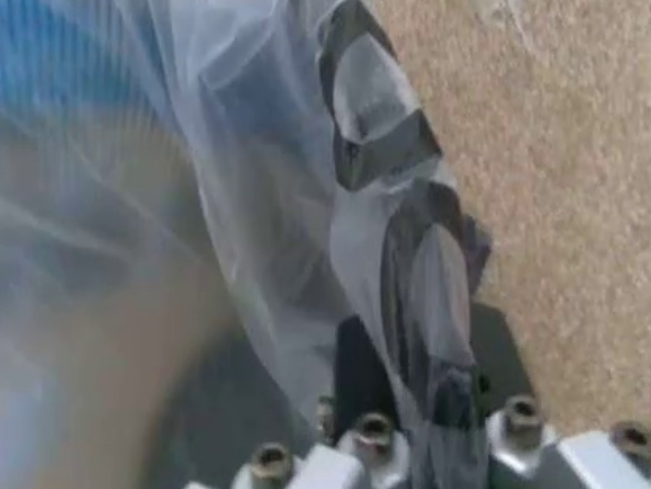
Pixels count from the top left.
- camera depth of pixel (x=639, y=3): 0.349 m
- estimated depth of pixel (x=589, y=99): 0.340 m
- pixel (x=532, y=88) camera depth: 0.353 m
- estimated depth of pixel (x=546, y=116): 0.345 m
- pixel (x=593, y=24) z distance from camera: 0.353 m
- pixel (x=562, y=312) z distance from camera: 0.309 m
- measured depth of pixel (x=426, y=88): 0.375 m
